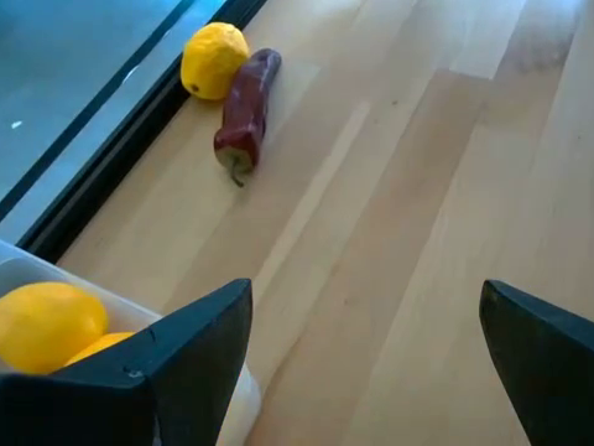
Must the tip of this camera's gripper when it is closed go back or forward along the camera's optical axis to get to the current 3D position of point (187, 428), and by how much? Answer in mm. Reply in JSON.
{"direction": "back", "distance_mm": 35}

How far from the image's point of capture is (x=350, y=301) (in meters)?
0.25

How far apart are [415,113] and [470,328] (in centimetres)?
17.0

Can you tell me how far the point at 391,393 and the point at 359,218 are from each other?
0.373ft

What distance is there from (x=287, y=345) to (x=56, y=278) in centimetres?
14.3

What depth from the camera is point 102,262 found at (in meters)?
0.30

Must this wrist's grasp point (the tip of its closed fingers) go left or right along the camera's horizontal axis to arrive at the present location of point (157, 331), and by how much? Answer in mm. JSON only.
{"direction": "left", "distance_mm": 46}

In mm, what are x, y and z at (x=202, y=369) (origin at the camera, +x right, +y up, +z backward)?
(-18, -28, -77)

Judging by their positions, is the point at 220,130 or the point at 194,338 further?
the point at 220,130

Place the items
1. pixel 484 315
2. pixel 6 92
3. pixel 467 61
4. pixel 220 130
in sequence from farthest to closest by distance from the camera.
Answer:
pixel 6 92 > pixel 467 61 > pixel 220 130 > pixel 484 315

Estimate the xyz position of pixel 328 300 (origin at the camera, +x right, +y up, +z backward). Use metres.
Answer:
(0.021, -0.049, -0.253)

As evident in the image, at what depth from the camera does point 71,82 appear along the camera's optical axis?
1866 mm

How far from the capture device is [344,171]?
0.973ft

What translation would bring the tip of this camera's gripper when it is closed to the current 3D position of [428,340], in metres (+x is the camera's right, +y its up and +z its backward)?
(0.057, -0.049, -0.121)

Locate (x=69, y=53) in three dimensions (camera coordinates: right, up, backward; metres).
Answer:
(-1.054, 0.789, -1.971)

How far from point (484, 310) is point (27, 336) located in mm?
237

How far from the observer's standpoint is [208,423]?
3.21 inches

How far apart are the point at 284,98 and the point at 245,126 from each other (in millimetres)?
67

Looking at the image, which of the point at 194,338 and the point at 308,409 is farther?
the point at 308,409

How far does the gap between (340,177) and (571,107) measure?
181 millimetres

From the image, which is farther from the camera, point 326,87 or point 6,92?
point 6,92

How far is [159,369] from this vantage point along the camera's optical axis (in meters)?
0.06

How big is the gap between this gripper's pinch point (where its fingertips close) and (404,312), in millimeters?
143

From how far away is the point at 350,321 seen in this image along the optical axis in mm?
244

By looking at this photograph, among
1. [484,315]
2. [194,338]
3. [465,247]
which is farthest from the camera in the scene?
[465,247]

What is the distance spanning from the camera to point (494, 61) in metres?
0.32

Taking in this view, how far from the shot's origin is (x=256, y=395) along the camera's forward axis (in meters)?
0.23
